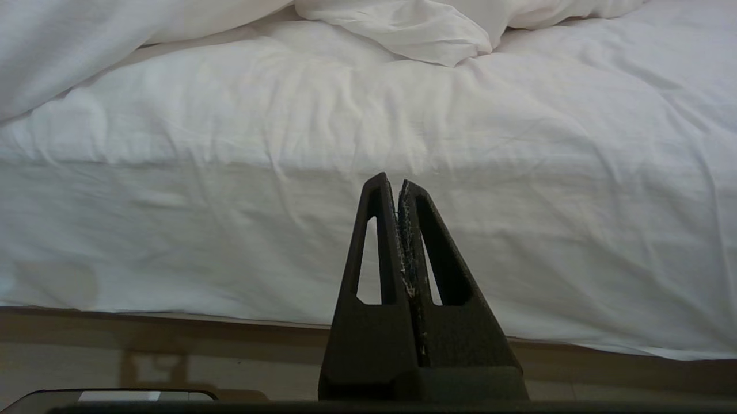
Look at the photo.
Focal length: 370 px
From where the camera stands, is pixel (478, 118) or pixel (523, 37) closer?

pixel (478, 118)

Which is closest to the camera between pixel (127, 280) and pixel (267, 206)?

pixel (267, 206)

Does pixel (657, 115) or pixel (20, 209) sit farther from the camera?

pixel (20, 209)

